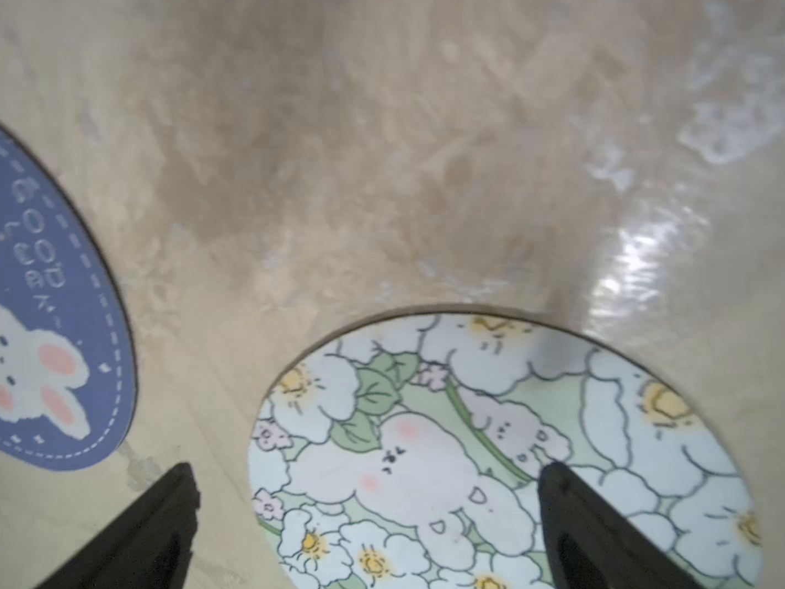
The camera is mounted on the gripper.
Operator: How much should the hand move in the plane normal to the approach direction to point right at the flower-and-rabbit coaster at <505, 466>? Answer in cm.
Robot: It's 5 centimeters to the right and 3 centimeters down in the gripper's frame.
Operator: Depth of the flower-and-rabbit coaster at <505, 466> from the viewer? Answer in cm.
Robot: Estimated at 13 centimeters.
